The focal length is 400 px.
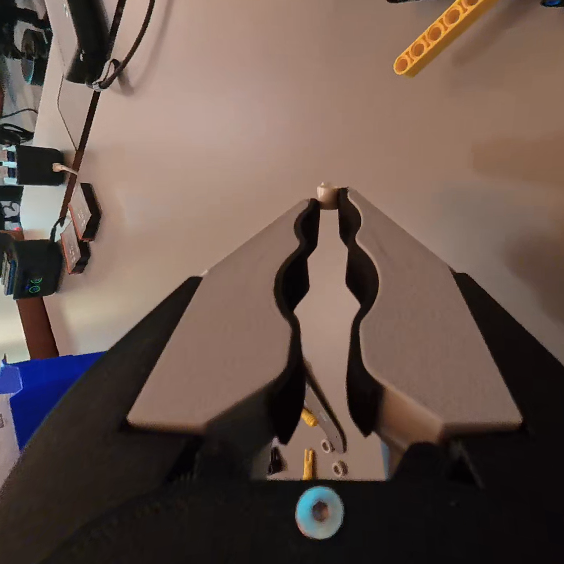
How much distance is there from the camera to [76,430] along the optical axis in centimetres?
7.0

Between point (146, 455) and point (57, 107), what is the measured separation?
59.6 centimetres

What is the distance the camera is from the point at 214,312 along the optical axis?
8.9 centimetres

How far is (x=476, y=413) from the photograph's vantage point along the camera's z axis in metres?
0.065

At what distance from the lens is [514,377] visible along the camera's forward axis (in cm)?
7.0

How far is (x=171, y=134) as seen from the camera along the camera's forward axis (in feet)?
1.089

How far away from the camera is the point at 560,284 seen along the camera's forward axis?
5.40 inches

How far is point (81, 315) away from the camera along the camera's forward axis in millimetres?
543

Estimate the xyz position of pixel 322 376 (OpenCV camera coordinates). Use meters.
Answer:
(0.025, 0.053, 0.238)

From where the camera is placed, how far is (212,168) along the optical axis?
0.294 m

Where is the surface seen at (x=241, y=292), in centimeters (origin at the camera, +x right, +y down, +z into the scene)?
(-0.8, 0.2, 9.3)

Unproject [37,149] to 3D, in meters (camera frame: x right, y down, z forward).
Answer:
(-0.296, -0.169, 0.516)

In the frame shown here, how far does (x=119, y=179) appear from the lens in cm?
41.8
